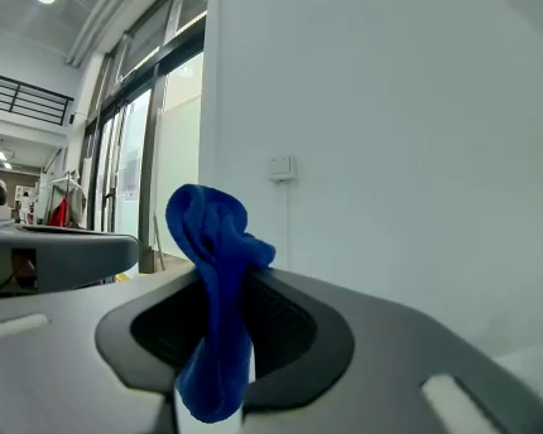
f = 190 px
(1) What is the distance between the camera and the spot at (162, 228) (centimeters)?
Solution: ~130.4 centimeters
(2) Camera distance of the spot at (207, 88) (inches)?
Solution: ~26.7 inches
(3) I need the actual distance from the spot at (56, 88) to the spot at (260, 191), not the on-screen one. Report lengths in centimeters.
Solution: ~500.3 centimeters
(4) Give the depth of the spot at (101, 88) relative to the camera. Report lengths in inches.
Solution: ~76.4 inches
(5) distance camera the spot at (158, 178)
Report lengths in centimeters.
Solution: ~131.8 centimeters
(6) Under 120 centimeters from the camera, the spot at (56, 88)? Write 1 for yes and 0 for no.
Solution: 0
